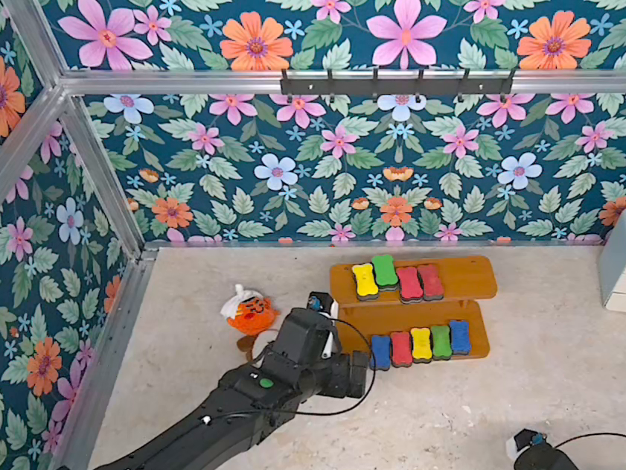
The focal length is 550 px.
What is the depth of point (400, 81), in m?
0.945
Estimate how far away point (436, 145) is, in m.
1.083
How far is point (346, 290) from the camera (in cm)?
96.0
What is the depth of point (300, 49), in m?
0.925
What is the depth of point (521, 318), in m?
1.110
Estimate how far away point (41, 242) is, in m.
0.944
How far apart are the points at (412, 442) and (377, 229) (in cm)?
50.7
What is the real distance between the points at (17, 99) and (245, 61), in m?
0.371
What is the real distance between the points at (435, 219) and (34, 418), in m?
0.862
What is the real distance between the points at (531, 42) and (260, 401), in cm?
74.5
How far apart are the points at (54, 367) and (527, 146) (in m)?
0.988
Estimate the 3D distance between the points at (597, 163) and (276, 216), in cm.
68.7
